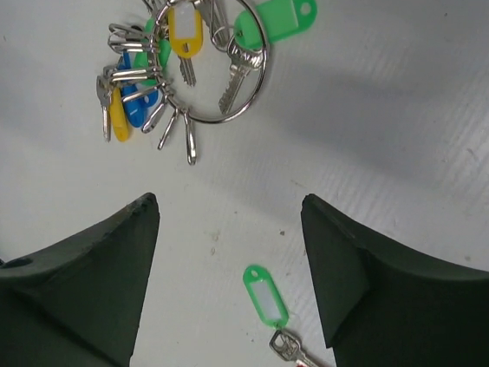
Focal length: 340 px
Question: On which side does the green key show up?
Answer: Left

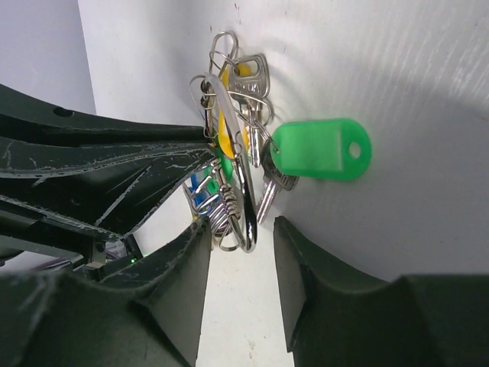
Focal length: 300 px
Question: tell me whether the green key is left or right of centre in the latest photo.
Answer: Right

